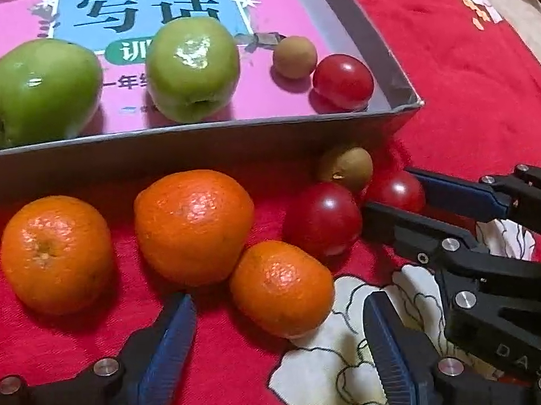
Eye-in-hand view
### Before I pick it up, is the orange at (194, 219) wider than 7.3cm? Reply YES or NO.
NO

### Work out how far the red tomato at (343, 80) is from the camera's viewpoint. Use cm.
approx. 16.1cm

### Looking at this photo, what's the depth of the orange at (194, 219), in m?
approx. 0.108m

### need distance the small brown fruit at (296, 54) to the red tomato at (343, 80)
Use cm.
approx. 2.7cm

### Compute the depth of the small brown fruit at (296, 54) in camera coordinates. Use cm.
approx. 16.5cm

